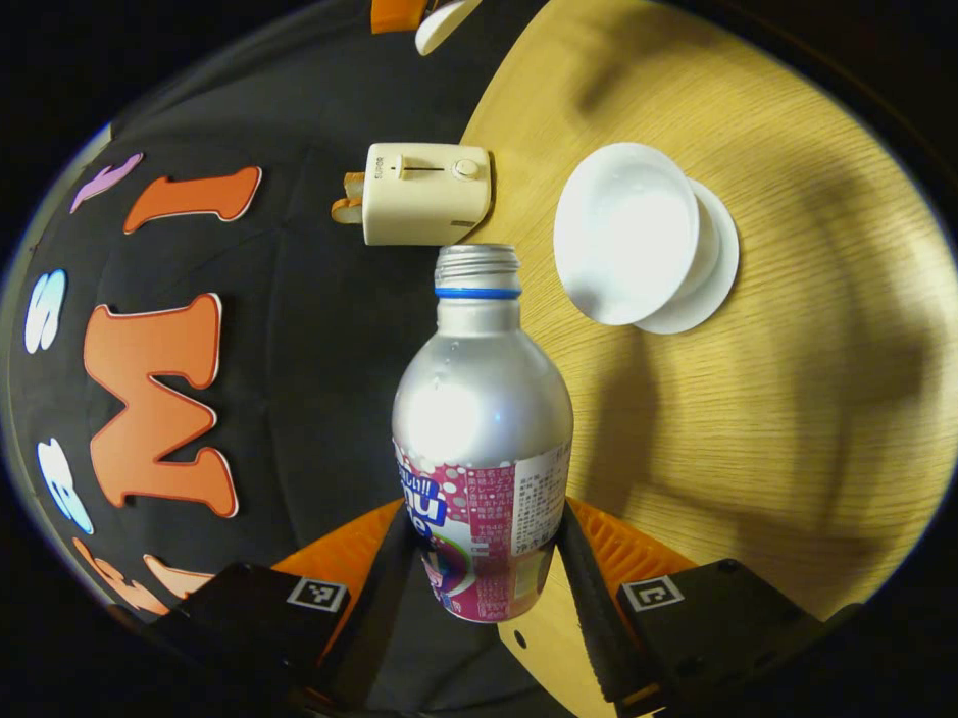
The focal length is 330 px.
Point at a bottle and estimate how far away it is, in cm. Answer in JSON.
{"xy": [481, 404], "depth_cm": 8.7}
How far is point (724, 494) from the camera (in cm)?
10.8
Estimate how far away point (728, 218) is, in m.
0.09
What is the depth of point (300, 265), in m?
0.39
